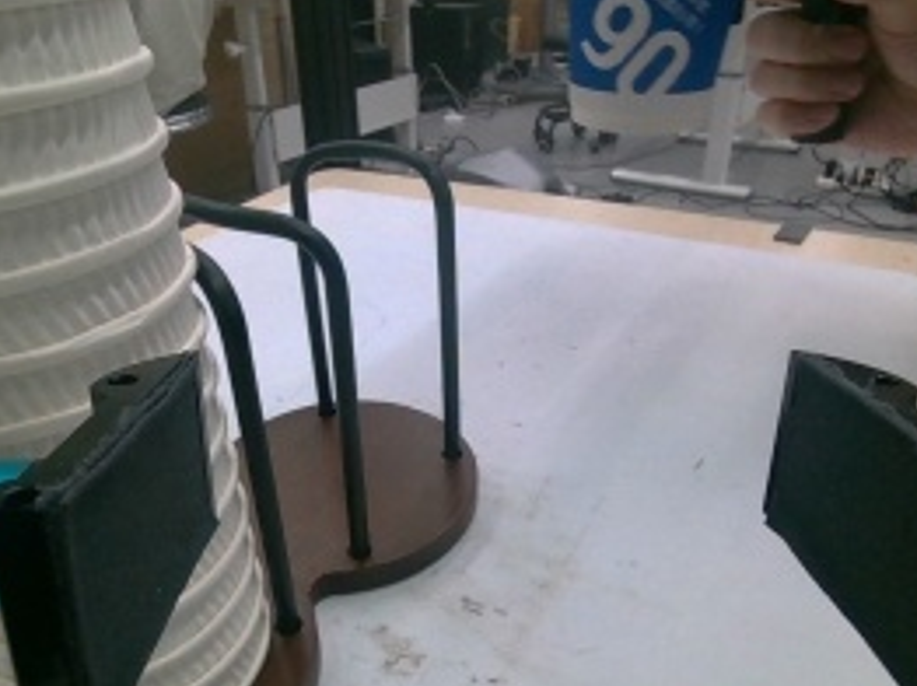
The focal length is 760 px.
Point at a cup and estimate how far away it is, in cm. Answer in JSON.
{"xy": [652, 15], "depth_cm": 28.5}
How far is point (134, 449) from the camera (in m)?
0.08
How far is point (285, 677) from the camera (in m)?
0.22
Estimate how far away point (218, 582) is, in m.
0.20
